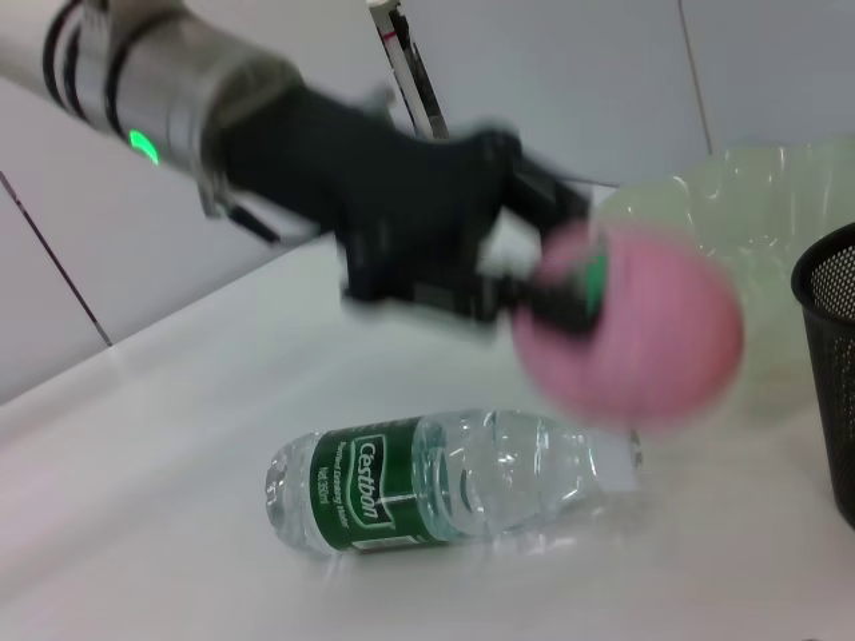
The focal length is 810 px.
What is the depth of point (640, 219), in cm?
54.5
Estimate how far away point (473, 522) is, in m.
0.365
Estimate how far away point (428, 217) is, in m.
0.293
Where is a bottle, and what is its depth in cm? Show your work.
Location: (456, 477)
Edges: (267, 495), (641, 458)
Size in pixels = √((641 − 267)² + (495 − 458)²) = 376 px
Physical size ≈ 18.1 cm
Depth = focal length × physical size / size in pixels = 810 × 18.1 / 376 = 39.0 cm
